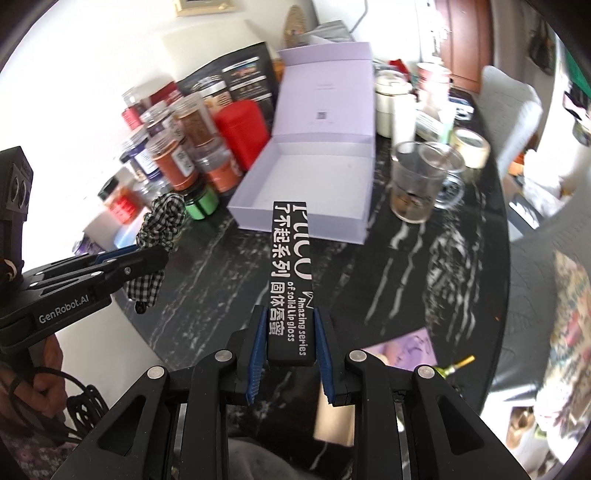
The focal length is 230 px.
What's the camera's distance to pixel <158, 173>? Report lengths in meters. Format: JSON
{"result_m": 0.392}
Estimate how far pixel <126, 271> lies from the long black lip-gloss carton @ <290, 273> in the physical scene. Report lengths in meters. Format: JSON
{"result_m": 0.110}
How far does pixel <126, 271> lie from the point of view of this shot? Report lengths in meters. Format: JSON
{"result_m": 0.122}
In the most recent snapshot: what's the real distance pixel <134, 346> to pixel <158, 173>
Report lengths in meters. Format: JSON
{"result_m": 0.539}
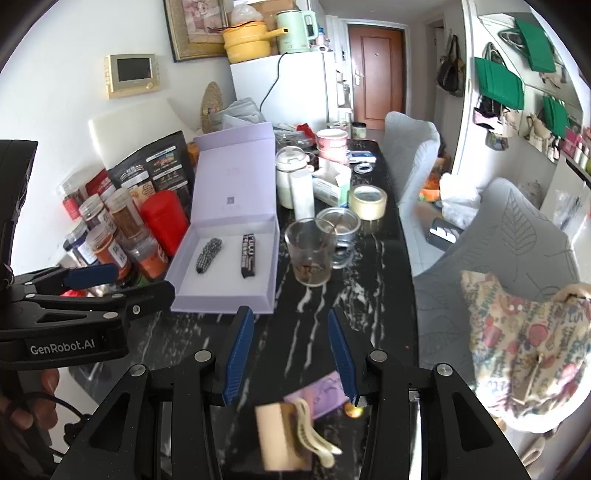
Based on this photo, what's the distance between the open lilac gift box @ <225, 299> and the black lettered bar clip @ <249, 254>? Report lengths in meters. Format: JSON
{"result_m": 0.130}
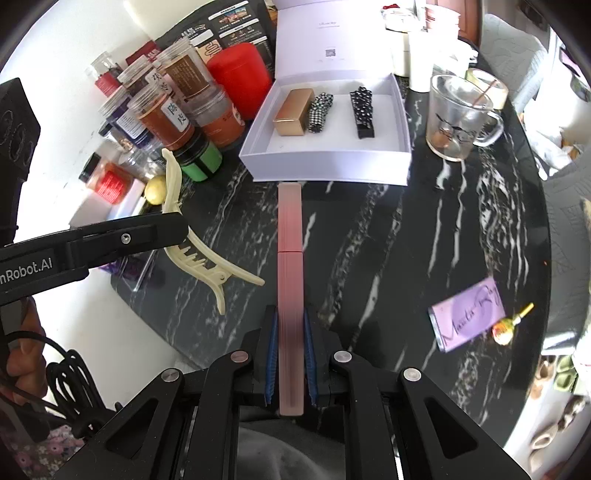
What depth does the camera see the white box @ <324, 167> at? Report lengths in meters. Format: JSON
{"result_m": 0.277}
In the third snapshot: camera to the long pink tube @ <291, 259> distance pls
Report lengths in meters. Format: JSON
{"result_m": 0.119}
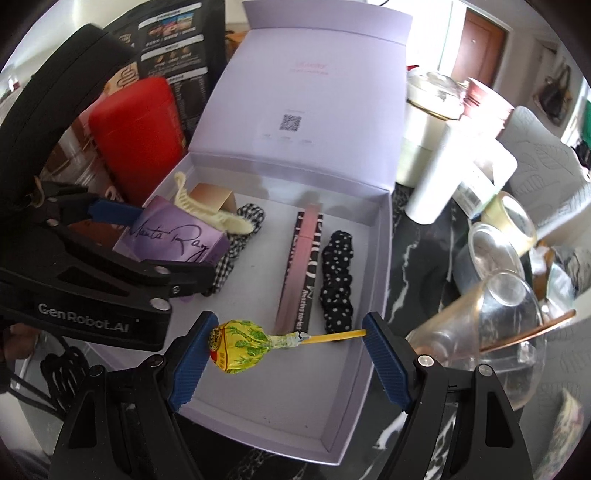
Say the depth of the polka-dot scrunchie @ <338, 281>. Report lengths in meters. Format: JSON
{"result_m": 0.181}
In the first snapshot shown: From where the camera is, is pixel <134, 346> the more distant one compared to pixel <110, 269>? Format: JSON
{"result": true}
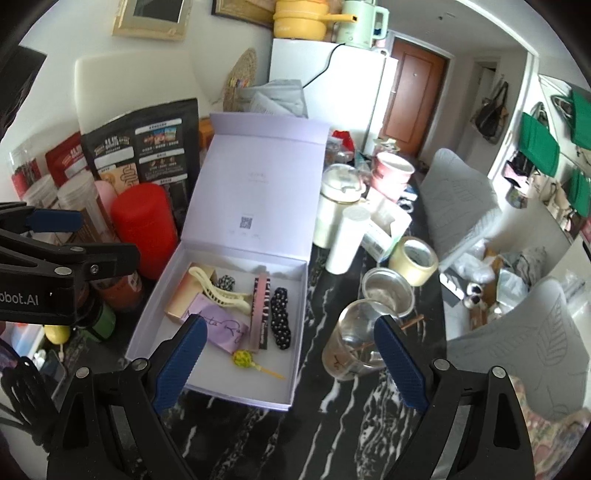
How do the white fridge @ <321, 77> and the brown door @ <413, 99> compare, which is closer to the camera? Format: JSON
{"result": "white fridge"}
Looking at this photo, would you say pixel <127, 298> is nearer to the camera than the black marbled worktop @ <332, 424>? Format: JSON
{"result": false}
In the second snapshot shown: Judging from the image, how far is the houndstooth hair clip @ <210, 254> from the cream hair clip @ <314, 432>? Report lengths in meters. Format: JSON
{"result_m": 0.420}
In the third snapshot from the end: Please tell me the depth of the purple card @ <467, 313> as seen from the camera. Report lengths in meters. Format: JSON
{"result_m": 0.177}
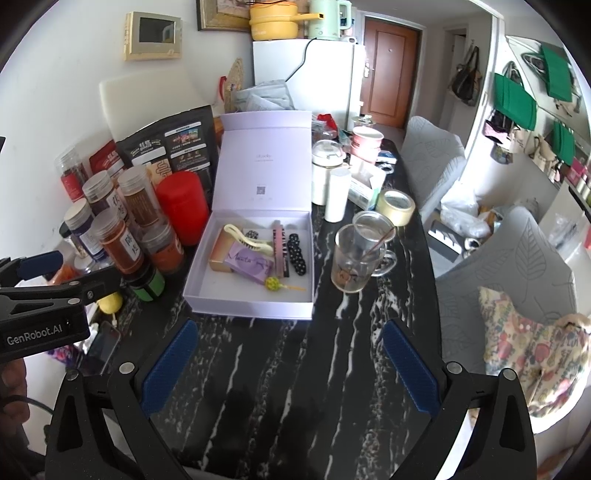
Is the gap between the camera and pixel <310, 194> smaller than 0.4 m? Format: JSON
{"result": false}
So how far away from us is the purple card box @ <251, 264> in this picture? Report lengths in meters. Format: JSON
{"result_m": 0.424}
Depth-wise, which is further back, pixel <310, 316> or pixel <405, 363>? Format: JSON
{"result": "pixel <310, 316>"}
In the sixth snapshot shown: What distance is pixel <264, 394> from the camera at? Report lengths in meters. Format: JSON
{"result_m": 0.305}
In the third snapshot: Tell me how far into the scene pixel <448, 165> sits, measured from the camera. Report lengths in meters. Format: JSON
{"result_m": 0.253}
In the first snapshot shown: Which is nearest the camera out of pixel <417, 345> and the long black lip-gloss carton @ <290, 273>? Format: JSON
{"result": "long black lip-gloss carton @ <290, 273>"}
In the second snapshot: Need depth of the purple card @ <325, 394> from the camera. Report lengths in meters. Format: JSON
{"result_m": 0.280}
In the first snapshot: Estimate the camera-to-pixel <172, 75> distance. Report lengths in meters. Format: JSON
{"result_m": 0.389}
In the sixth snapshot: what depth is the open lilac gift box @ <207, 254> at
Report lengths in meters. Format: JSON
{"result_m": 0.463}
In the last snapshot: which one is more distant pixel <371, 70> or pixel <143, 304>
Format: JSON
{"result": "pixel <371, 70>"}
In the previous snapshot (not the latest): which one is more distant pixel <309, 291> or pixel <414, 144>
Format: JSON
{"result": "pixel <414, 144>"}
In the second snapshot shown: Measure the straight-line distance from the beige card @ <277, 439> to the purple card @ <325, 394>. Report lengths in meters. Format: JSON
{"result_m": 0.099}
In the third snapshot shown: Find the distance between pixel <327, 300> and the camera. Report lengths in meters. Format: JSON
{"result_m": 0.246}
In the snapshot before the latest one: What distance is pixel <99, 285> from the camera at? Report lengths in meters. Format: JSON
{"result_m": 0.248}
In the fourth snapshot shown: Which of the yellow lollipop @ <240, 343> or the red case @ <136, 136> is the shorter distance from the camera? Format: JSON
{"result": "yellow lollipop"}
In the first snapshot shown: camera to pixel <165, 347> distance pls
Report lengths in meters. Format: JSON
{"result_m": 0.322}
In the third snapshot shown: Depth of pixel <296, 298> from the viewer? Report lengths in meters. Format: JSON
{"result_m": 0.115}
